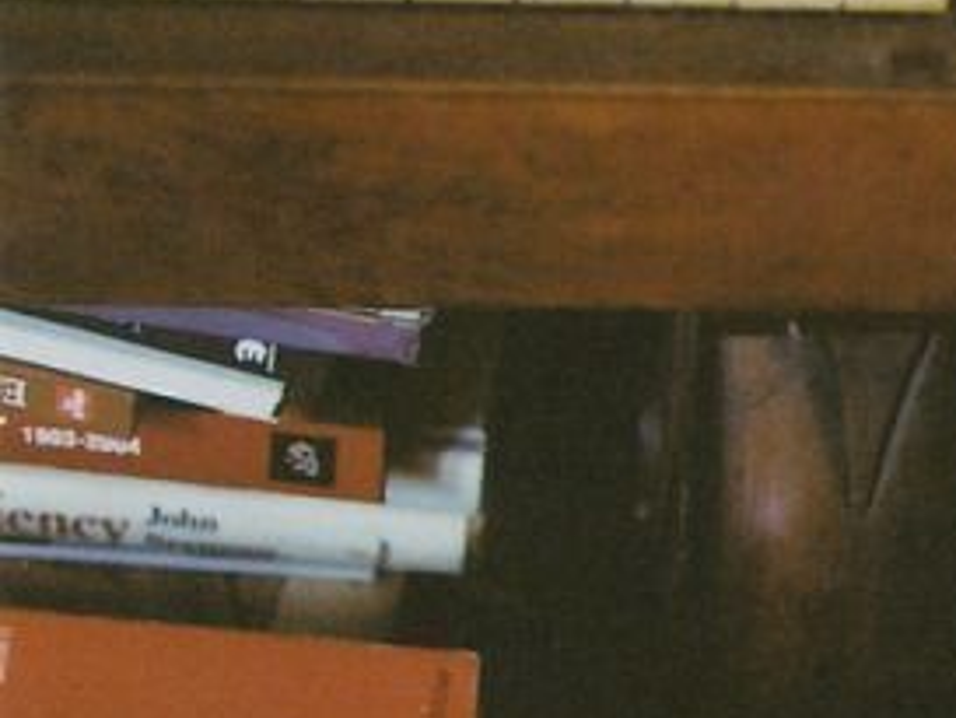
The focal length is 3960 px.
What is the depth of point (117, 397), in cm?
101.8
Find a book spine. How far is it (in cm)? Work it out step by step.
Pixel: (285, 327)
Edges: (64, 313), (421, 337)
Size in the image = √((421 − 64)² + (337 − 313)²) = 358 px
Physical size ≈ 9.1 cm
Distance = focal length × physical size ÷ size in the image = 3960 × 9.1 ÷ 358 = 100.7 cm
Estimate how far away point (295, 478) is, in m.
1.037
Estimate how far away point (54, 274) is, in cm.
85.3
